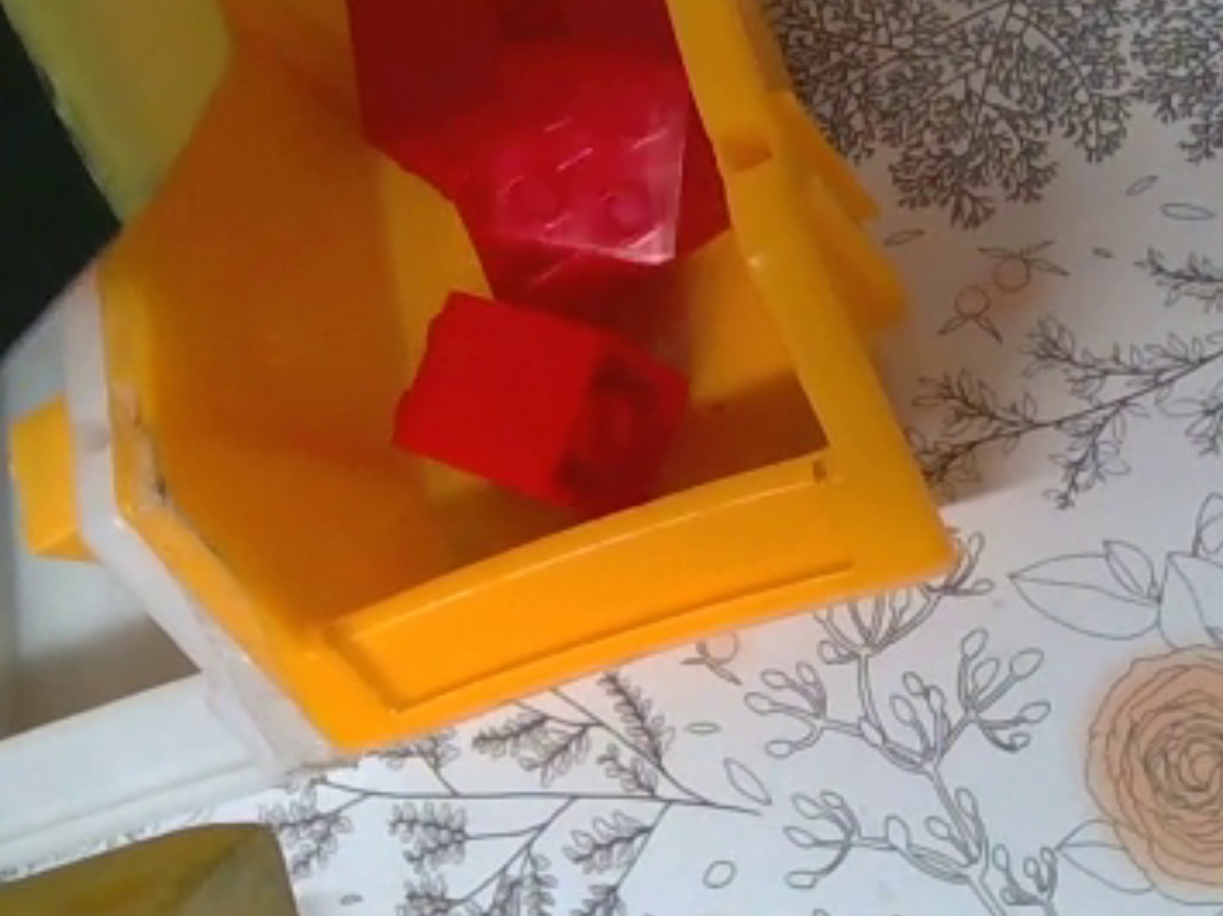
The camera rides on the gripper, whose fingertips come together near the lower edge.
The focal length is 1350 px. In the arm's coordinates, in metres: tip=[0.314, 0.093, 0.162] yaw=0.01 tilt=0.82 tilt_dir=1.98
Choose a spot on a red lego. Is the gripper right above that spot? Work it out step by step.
Red lego: pixel (532, 401)
Where the gripper would land: (1109, 817)
Gap right in the picture ≈ -0.089 m
Gap up in the picture ≈ 0.074 m
Picture right, in the arm's axes = (cos(yaw), sin(yaw)) = (cos(0.01), sin(0.01)) = (1.000, 0.010)
Picture up, in the arm's axes = (-sin(yaw), cos(yaw)) = (-0.010, 1.000)
Move = gap right * picture right + gap up * picture up = -0.089 * (1.000, 0.010) + 0.074 * (-0.010, 1.000) = (-0.090, 0.073) m
New position = tip + move = (0.314, 0.093) + (-0.090, 0.073) = (0.224, 0.166) m
Distance to move = sqrt((-0.090)^2 + 0.073^2) = 0.116 m
Lined up (within 0.02 m)? 0.116 >= 0.02, so no
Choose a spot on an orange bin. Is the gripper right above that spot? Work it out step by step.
Orange bin: pixel (473, 607)
Where the gripper would land: (1109, 817)
Gap right in the picture ≈ -0.096 m
Gap up in the picture ≈ 0.037 m
Picture right, in the arm's axes = (cos(yaw), sin(yaw)) = (cos(0.01), sin(0.01)) = (1.000, 0.010)
Picture up, in the arm's axes = (-sin(yaw), cos(yaw)) = (-0.010, 1.000)
Move = gap right * picture right + gap up * picture up = -0.096 * (1.000, 0.010) + 0.037 * (-0.010, 1.000) = (-0.096, 0.036) m
New position = tip + move = (0.314, 0.093) + (-0.096, 0.036) = (0.218, 0.129) m
Distance to move = sqrt((-0.096)^2 + 0.036^2) = 0.103 m
Lined up (within 0.02 m)? 0.103 >= 0.02, so no
